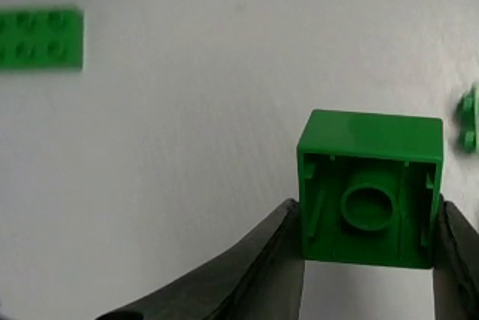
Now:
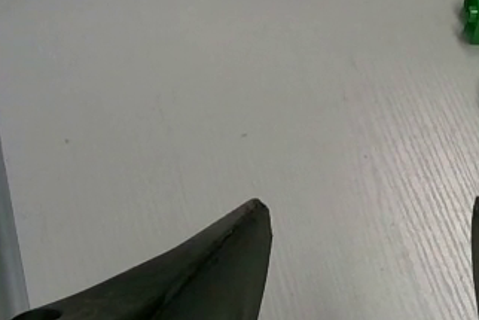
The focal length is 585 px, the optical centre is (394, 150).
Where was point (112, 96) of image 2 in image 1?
[46, 248]
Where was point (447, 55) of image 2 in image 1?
hidden
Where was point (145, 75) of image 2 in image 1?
[80, 219]
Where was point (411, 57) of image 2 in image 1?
hidden
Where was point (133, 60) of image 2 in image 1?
[64, 200]
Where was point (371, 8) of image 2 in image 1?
hidden
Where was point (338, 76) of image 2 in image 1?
hidden
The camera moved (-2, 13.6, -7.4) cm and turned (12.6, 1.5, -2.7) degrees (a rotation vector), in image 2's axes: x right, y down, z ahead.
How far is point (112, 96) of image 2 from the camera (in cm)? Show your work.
Same point in image 1: (46, 248)
Lens distortion: too large to triangulate
Estimated depth ≈ 34.6 cm
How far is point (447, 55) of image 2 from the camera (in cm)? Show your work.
Same point in image 1: hidden, so can't triangulate
Estimated depth ≈ 36.2 cm
